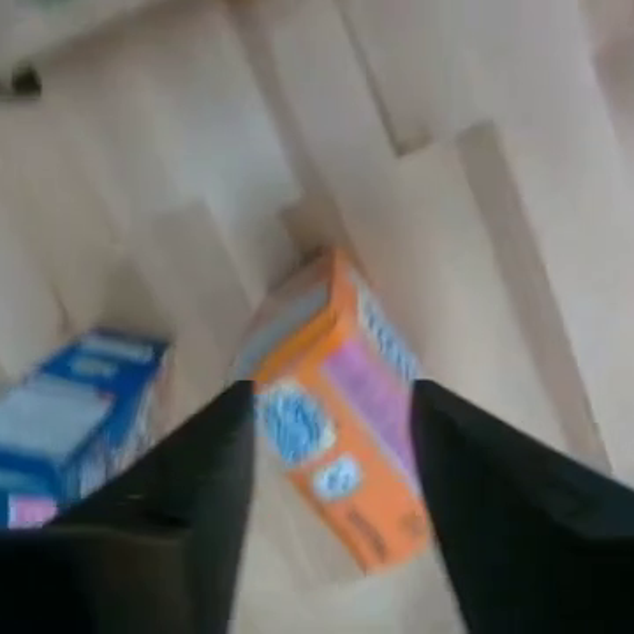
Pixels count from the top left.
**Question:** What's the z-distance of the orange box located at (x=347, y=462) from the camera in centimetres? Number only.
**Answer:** 15.4

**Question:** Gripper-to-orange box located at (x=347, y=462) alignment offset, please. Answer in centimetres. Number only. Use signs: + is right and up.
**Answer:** [0.4, -3.6]

